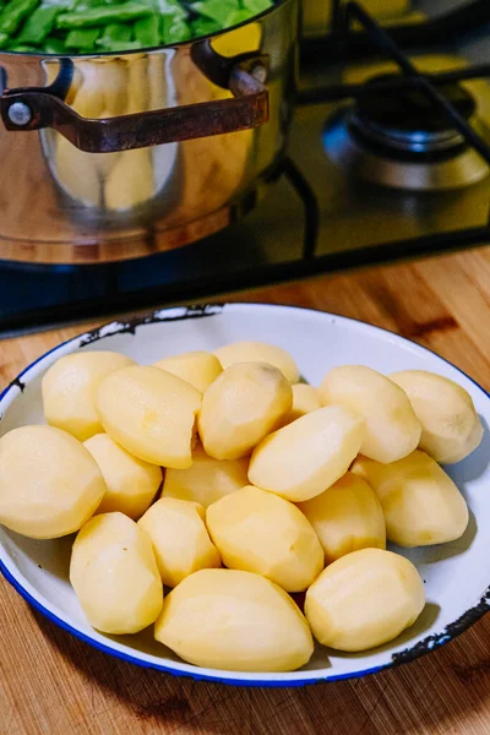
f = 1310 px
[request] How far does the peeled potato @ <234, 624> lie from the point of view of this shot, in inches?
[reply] Approx. 21.7 inches.
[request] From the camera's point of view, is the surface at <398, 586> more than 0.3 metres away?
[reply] Yes.
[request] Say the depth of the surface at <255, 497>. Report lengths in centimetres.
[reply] Approx. 58.7 centimetres.
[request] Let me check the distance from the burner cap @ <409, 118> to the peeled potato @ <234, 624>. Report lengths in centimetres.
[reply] Approx. 48.3 centimetres.
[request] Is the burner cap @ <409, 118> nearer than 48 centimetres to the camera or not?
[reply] No.
